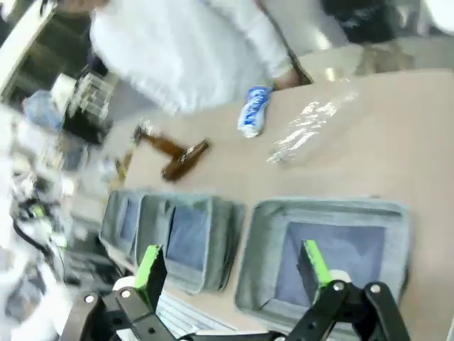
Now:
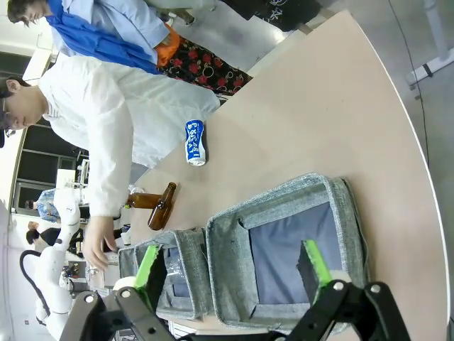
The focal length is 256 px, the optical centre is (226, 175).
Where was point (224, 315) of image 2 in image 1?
[240, 301]
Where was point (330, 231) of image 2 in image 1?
[376, 256]
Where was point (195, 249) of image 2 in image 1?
[222, 222]
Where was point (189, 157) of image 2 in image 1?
[246, 122]
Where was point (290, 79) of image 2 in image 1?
[382, 101]
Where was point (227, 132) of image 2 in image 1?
[293, 117]
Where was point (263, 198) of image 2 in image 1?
[334, 203]
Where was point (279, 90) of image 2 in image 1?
[367, 106]
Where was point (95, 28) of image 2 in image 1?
out of view
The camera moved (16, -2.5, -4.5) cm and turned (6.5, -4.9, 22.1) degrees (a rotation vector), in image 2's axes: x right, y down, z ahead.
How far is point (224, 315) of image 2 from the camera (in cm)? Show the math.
Same point in image 1: (240, 301)
Lens distortion: too large to triangulate
Depth ≈ 45.1 cm
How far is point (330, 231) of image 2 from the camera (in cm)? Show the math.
Same point in image 1: (376, 256)
Lens distortion: too large to triangulate
Depth ≈ 37.9 cm
